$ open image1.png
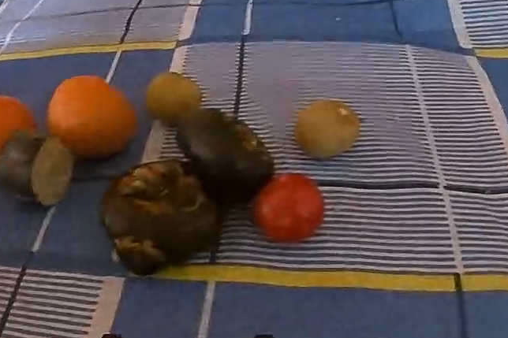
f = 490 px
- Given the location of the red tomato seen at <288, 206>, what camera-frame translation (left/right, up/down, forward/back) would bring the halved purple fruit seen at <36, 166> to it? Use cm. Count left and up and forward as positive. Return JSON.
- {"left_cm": -9.9, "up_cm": -1.7, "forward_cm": -2.5}
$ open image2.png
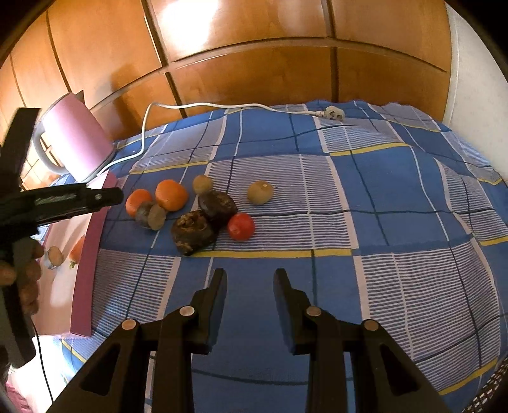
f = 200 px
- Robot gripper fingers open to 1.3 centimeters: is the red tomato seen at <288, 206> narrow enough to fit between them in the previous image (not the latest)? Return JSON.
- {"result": false}
